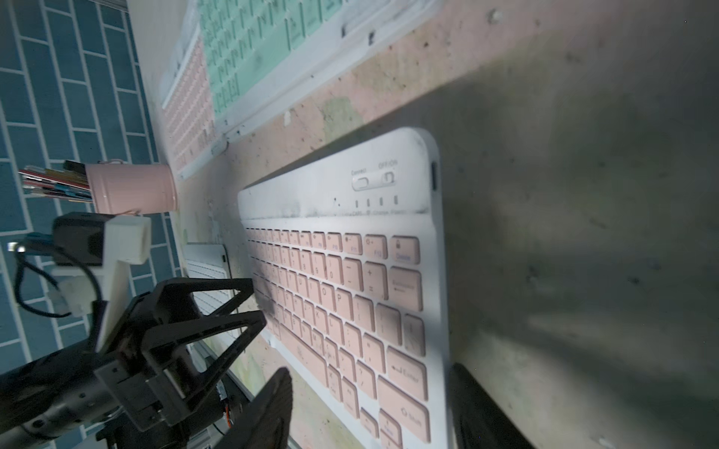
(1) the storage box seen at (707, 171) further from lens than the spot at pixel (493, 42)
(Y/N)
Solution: I don't see the storage box anywhere in the frame.
(2) Locate a pink keypad with one point.
Solution: (350, 296)
